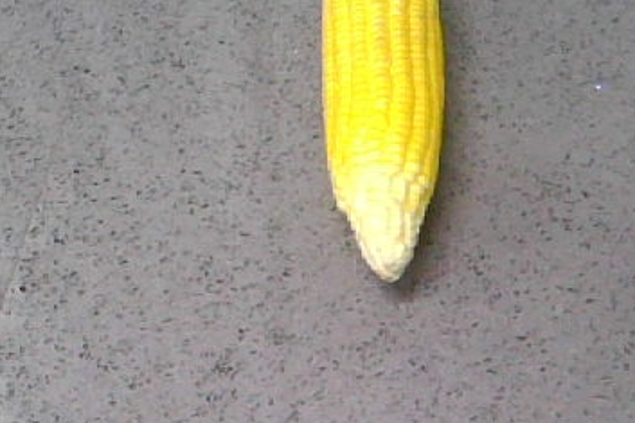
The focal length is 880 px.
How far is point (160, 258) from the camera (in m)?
0.33
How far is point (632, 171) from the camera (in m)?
0.35
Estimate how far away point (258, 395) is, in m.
0.30
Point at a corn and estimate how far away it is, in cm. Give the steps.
Location: (382, 51)
Edge pixels: (324, 94), (443, 94)
Span in the image = 443 - 324 = 119 px
Real span ≈ 4.5 cm
Depth = focal length × real span / span in the image = 880 × 4.5 / 119 = 33.3 cm
